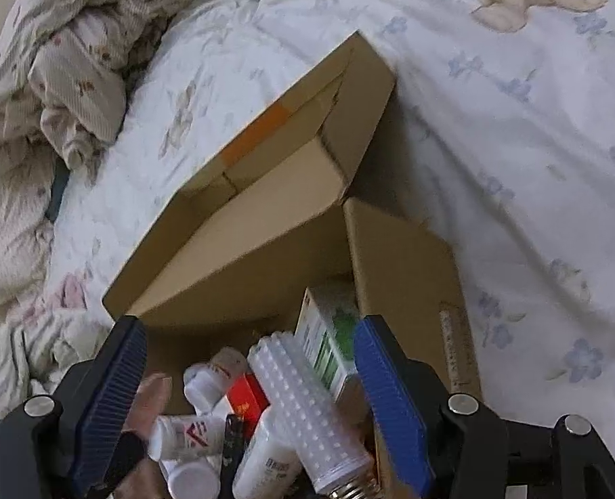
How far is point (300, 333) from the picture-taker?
0.923ft

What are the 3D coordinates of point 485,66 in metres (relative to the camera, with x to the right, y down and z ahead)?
(0.121, -0.115, 0.237)

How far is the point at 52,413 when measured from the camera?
0.220 feet

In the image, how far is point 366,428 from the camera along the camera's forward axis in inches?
9.07

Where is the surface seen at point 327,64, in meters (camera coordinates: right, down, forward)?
(0.020, -0.151, 0.321)

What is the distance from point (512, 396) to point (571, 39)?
206mm

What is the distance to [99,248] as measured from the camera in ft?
2.651

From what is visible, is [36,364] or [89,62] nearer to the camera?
[36,364]

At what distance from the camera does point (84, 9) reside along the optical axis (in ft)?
2.633

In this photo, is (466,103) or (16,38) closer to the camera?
(466,103)

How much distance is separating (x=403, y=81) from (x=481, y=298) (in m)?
0.170

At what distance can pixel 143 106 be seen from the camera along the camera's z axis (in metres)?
0.851

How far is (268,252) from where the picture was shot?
0.755ft

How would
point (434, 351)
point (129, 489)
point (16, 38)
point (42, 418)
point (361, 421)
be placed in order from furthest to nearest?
1. point (16, 38)
2. point (129, 489)
3. point (361, 421)
4. point (434, 351)
5. point (42, 418)

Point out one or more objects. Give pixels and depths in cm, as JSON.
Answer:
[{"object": "bulb", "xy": [303, 411], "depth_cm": 21.9}, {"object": "white floral bedspread", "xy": [549, 140], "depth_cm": 19.6}, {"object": "box", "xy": [408, 275], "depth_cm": 19.7}]

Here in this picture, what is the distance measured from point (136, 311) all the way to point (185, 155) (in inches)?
12.08

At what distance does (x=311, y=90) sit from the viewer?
0.341 m

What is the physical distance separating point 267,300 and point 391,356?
0.686ft
